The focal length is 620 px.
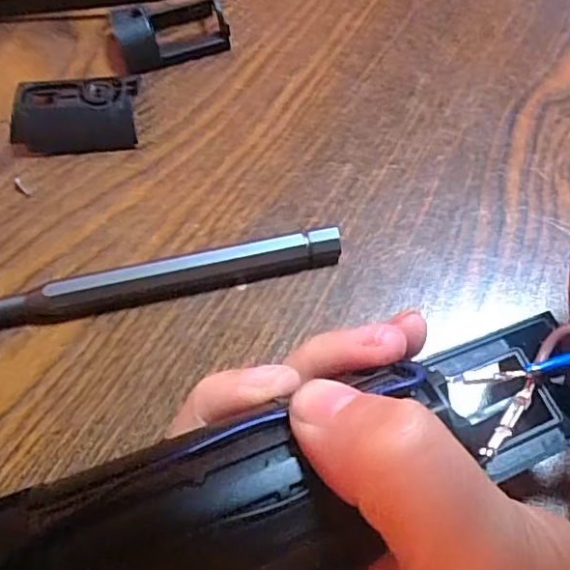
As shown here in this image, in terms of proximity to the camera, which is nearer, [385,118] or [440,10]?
[385,118]

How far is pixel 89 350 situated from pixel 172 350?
0.081 ft

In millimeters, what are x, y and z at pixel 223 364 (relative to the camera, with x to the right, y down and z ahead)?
(-18, 24, 187)

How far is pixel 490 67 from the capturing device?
245 millimetres

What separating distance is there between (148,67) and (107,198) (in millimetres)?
63

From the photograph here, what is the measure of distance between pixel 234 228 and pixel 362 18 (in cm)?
12.0

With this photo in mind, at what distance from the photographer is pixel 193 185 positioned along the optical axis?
22.1cm

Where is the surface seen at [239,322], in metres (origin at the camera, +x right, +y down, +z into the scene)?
(-0.014, 0.011, 0.193)

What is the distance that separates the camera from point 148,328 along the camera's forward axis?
0.193m

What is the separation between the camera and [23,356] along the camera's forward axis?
19.0 centimetres

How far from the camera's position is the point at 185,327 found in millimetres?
193

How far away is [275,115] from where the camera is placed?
23.6cm

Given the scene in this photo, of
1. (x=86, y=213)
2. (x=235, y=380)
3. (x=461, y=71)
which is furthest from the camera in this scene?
(x=461, y=71)

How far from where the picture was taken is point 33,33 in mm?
263

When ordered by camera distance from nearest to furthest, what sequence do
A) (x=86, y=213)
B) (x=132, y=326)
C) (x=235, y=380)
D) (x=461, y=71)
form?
(x=235, y=380) < (x=132, y=326) < (x=86, y=213) < (x=461, y=71)

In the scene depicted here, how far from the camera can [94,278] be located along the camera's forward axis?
192 millimetres

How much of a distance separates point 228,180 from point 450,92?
0.314 ft

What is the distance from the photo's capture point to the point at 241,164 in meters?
0.224

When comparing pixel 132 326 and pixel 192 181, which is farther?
pixel 192 181

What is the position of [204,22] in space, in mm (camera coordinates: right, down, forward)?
(-34, -111, 262)

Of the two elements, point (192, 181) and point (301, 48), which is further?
point (301, 48)

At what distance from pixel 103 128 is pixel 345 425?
6.58 inches

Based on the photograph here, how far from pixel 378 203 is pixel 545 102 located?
8.4cm
